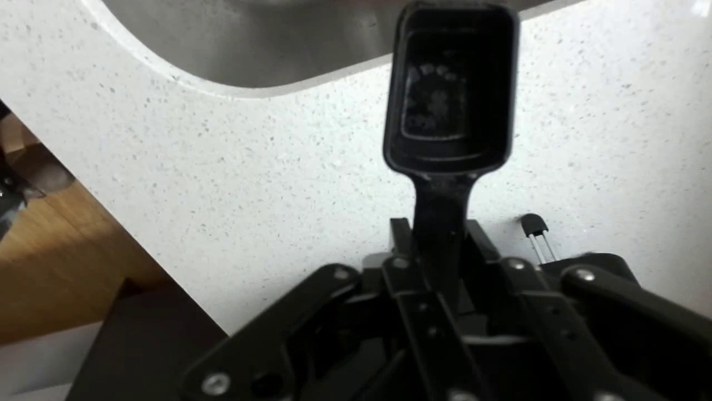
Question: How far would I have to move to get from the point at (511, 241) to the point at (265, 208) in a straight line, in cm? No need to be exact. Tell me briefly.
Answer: Straight line: 24 centimetres.

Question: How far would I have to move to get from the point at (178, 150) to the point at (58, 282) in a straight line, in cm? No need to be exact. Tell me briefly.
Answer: Straight line: 203 centimetres.

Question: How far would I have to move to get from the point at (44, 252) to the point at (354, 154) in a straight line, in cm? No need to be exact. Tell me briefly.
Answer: Straight line: 197 centimetres.

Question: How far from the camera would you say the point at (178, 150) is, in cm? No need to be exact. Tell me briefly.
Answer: Around 32 centimetres.

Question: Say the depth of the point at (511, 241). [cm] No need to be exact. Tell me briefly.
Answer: Approximately 40 centimetres.

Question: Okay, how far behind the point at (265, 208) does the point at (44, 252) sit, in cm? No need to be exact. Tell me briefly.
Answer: Approximately 139 centimetres.

